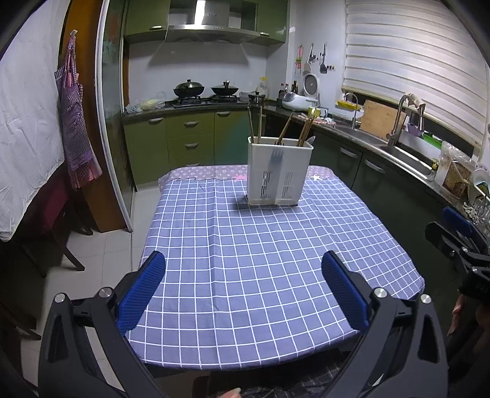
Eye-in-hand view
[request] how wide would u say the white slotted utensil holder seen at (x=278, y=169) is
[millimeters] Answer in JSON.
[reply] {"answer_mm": 140}
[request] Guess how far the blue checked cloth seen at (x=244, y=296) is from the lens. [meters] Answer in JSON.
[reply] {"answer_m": 0.270}
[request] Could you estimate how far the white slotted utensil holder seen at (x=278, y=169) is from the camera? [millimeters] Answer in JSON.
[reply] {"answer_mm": 414}
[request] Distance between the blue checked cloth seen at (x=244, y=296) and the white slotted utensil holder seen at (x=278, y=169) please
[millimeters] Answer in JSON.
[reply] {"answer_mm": 276}
